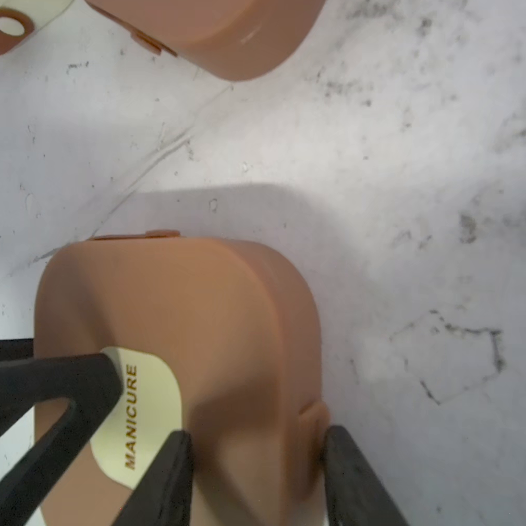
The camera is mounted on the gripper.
Q1. Seen from my wrist camera, is the brown case at (200, 302) above or below my line, and how far? (in centimeters) Reply in plain English.
A1. In the wrist view, the vertical jog that puts the tool tip in line with the brown case at (200, 302) is 3.4cm up.

Q2. Relative to my gripper, is the brown case at (200, 302) on the left or the right? Reply in plain English.
A2. From the hand's current position, the brown case at (200, 302) is to the left.

Q3. Along the approach axis only, how far from the fingertips to the brown case at (200, 302)? (in centimeters) Reply in plain English.
A3. Measured along the approach axis, the fingertips are short of the brown case at (200, 302) by 1.6cm.

